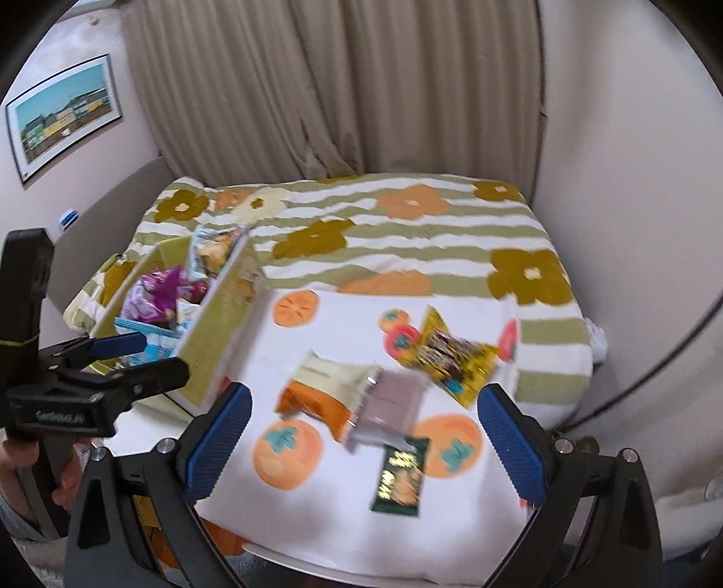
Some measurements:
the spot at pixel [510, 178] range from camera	42.2 inches.
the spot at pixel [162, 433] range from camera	12.2 inches.
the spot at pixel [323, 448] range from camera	11.2 inches.
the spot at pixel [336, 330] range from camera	15.6 inches.
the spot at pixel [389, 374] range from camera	12.2 inches.
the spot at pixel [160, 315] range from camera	12.3 inches.
